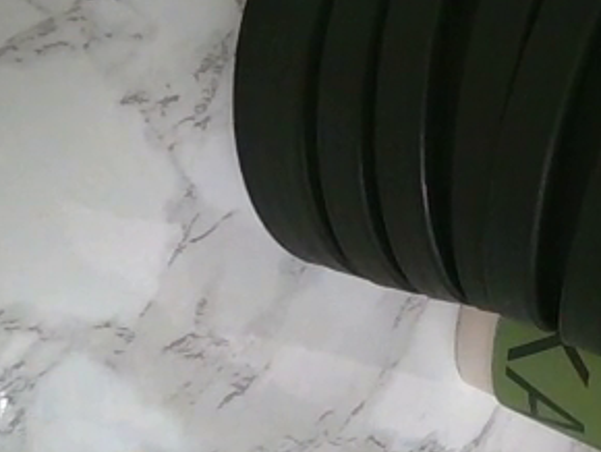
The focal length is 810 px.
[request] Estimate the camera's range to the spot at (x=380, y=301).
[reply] 0.219 metres
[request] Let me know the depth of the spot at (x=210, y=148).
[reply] 0.154 metres
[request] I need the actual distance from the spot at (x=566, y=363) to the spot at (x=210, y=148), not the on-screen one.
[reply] 0.138 metres
